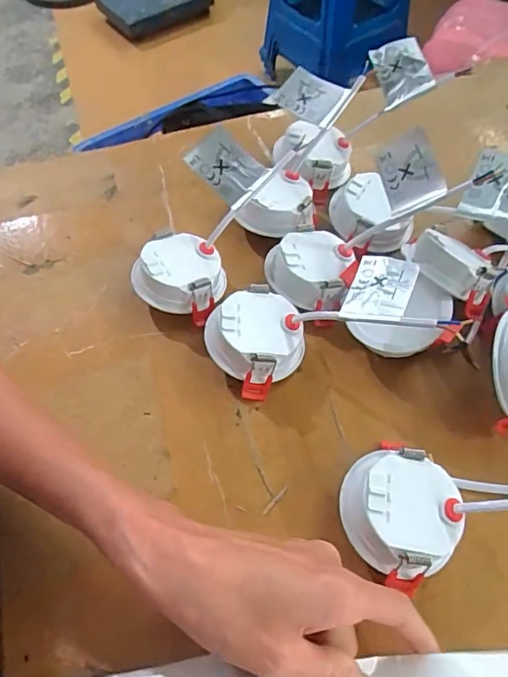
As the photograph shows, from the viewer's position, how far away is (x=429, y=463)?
0.300 meters

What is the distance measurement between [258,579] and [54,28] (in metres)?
2.839

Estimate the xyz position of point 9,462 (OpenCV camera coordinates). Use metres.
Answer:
(-0.121, 0.062, 0.251)

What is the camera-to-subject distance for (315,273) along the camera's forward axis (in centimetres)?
37.1

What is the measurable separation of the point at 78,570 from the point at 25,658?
4.8 cm

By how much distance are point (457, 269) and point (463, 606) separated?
0.209 meters

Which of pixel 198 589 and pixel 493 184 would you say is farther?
pixel 493 184

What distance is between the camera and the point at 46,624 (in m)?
0.280

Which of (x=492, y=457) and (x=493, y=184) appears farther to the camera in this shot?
(x=493, y=184)

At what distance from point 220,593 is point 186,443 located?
0.419 ft

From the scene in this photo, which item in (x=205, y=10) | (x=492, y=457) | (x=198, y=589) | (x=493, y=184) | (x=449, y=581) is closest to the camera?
(x=198, y=589)

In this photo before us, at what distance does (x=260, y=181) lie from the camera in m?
0.381

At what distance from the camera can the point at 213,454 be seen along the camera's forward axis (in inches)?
13.07

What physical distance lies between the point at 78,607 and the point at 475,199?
0.382 meters

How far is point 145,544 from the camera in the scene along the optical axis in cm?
22.9

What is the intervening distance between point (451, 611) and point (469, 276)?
21.0cm

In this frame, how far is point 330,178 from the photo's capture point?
17.64 inches

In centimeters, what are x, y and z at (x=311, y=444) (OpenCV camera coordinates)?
(3.8, 7.1, 33.6)

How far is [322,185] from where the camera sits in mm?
450

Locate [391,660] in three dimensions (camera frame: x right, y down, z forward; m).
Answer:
(0.070, 0.165, 0.258)

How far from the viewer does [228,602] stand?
21.8cm

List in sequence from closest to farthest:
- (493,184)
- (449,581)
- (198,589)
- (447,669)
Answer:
1. (198,589)
2. (447,669)
3. (449,581)
4. (493,184)

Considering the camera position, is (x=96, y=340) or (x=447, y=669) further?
(x=96, y=340)
